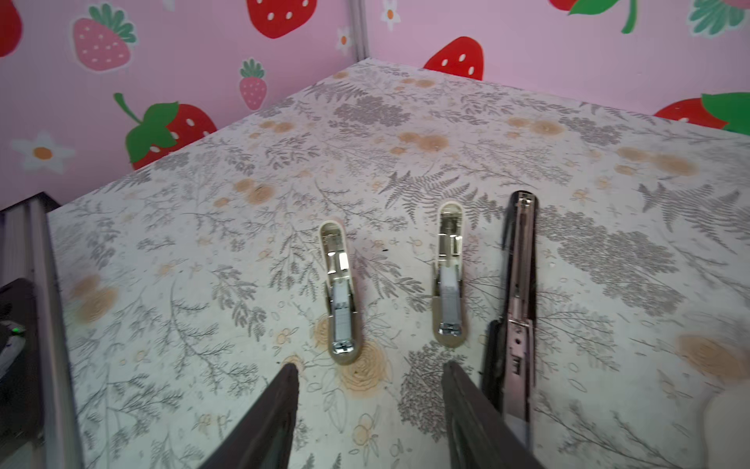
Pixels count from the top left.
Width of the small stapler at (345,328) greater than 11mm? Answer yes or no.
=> Yes.
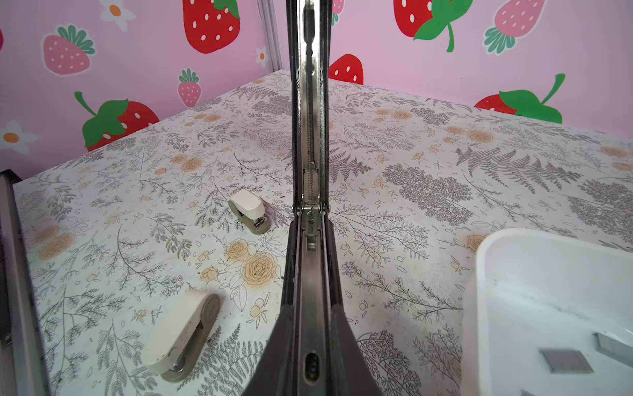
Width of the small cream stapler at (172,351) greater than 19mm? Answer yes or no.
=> Yes.
